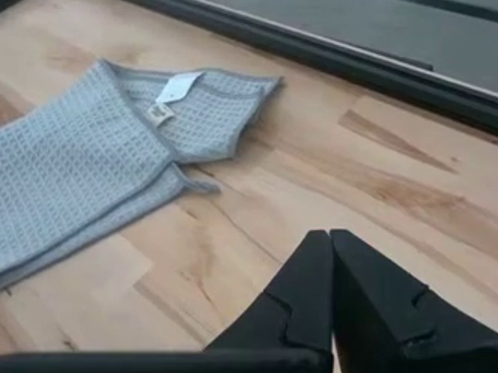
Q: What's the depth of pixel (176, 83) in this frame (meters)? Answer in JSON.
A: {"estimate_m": 0.457}
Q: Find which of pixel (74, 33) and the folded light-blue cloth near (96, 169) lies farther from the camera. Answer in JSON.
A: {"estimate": "pixel (74, 33)"}
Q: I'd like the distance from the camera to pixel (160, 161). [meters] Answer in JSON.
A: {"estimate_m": 0.396}
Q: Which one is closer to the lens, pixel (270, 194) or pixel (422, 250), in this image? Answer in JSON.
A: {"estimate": "pixel (422, 250)"}
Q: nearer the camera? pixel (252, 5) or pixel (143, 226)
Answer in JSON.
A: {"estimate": "pixel (143, 226)"}
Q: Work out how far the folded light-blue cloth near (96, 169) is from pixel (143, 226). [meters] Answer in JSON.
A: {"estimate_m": 0.075}
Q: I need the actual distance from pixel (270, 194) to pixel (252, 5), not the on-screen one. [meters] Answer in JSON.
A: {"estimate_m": 2.113}
